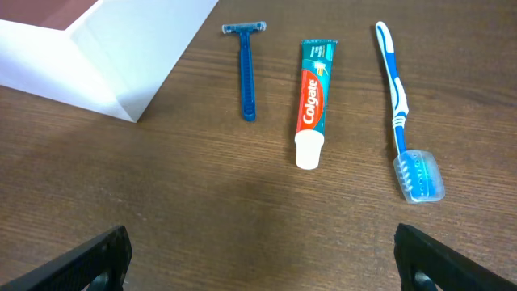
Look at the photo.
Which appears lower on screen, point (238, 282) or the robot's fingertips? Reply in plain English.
In the photo, point (238, 282) appears lower than the robot's fingertips.
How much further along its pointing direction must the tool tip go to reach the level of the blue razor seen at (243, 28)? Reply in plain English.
I'd say 0.234m.
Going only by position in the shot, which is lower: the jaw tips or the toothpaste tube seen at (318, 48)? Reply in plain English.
In the shot, the jaw tips appear lower than the toothpaste tube seen at (318, 48).
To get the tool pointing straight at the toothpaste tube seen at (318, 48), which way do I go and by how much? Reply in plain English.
Needs 0.058m right and 0.051m up to point at the toothpaste tube seen at (318, 48).
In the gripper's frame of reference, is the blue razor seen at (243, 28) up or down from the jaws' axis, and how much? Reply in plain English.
Nudge it 0.068m up.
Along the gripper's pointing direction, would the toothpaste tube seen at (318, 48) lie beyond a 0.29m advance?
No.
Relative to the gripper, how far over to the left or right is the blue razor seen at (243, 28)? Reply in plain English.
Around 0.015m left.
